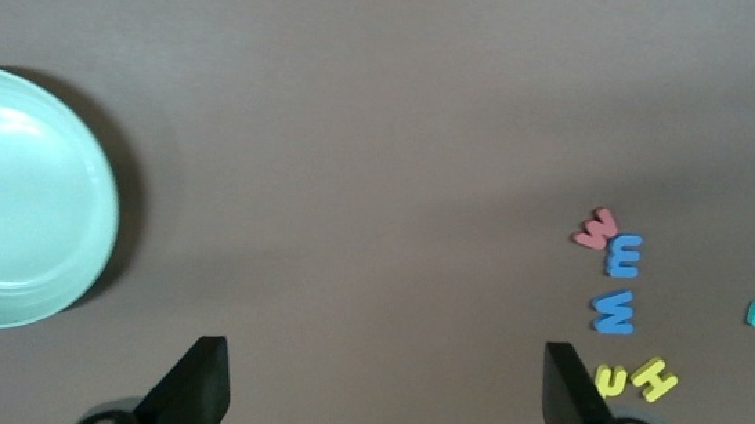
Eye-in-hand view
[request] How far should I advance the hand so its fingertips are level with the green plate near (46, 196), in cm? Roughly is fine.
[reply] 25
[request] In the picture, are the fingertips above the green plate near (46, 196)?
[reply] no
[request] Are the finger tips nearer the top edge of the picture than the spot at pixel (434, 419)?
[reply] yes
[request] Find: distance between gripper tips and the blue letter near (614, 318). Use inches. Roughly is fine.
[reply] 14
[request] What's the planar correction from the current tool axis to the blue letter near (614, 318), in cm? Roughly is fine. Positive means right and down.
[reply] (18, 9)
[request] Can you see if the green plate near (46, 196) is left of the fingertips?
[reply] yes
